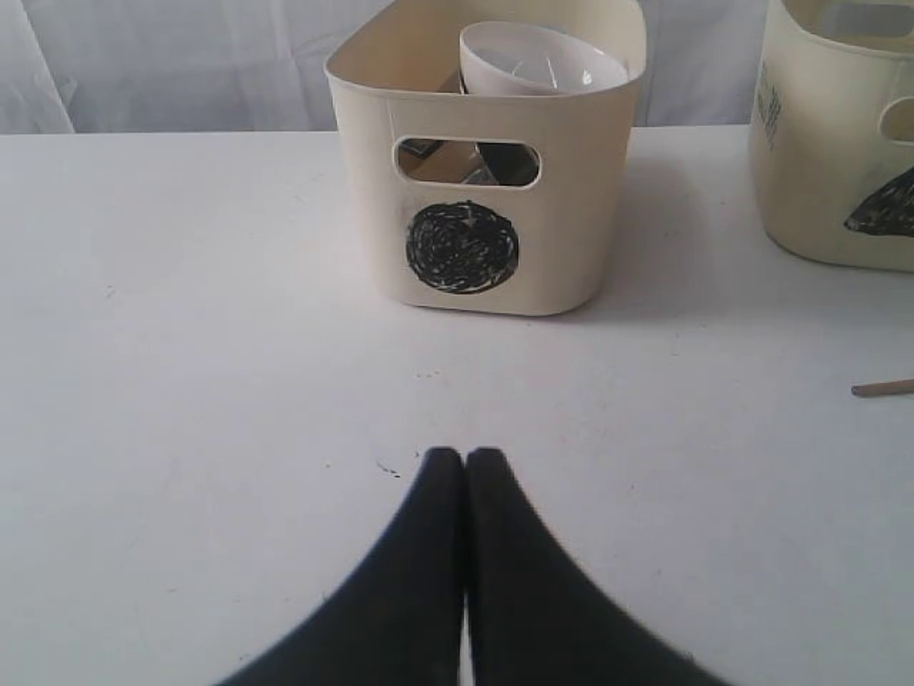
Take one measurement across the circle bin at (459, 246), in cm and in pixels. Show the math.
Actual size ≈ 15.4 cm
Edge pixels: (346, 157), (624, 157)
Size in pixels = 624 − 346 = 278 px
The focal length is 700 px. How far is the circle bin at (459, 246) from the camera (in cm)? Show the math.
Distance from the camera = focal length × actual size / size in pixels = 700 × 15.4 / 278 = 38.8 cm
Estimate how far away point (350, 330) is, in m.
0.43
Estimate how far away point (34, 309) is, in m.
0.46
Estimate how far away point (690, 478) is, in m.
0.33
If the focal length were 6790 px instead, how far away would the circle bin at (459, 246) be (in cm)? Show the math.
Distance from the camera = focal length × actual size / size in pixels = 6790 × 15.4 / 278 = 376.1 cm
